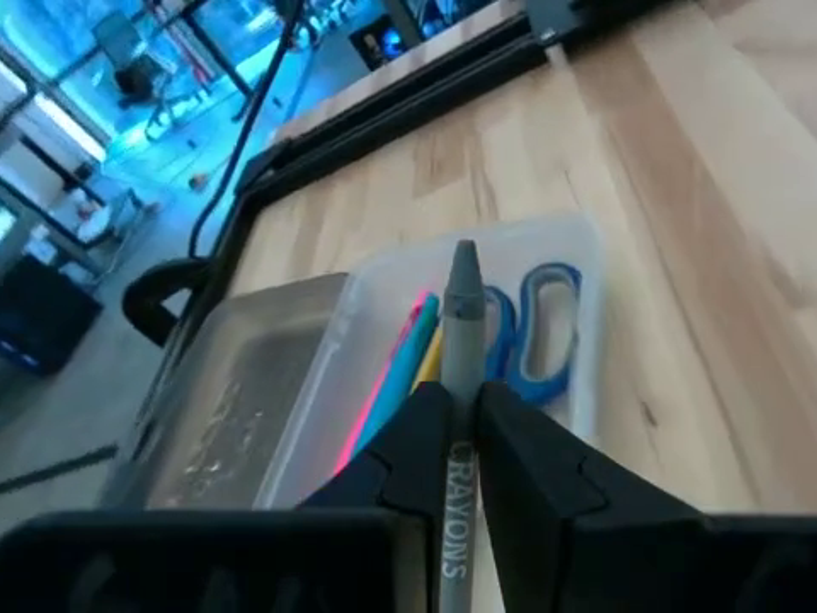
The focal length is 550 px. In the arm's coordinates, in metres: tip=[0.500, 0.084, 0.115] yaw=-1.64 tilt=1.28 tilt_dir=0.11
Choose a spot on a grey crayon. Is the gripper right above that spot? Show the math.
Grey crayon: pixel (463, 307)
Where the gripper would land: (466, 408)
Error right in the image ≈ 0.010 m
Error up in the image ≈ 0.004 m
Image right, in the arm's axes = (cos(yaw), sin(yaw)) = (cos(-1.64), sin(-1.64)) = (-0.069, -0.998)
Image up, in the arm's axes = (-sin(yaw), cos(yaw)) = (0.998, -0.069)
Move = error right · image right + error up · image up = 0.010 · (-0.069, -0.998) + 0.004 · (0.998, -0.069) = (0.003, -0.010) m
Target = tip + move = (0.500, 0.084) + (0.003, -0.010) = (0.503, 0.074) m
Length of the move = √(0.003² + (-0.010)²) = 0.010 m
Lined up (within 0.02 m)? 0.010 < 0.02, so yes
